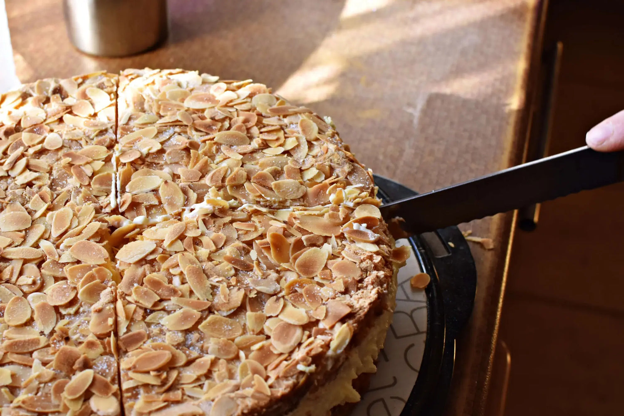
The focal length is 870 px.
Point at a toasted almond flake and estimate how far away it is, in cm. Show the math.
Position in the image: (318, 225)
Edge pixels: (296, 219), (339, 231)
Size in the image = √((339 - 296)² + (231 - 219)²) = 45 px
True size ≈ 2.1 cm
Distance = focal length · true size / size in the image = 870 · 2.1 / 45 = 40.6 cm
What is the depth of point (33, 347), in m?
0.369
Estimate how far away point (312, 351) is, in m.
0.366
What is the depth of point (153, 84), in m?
0.480
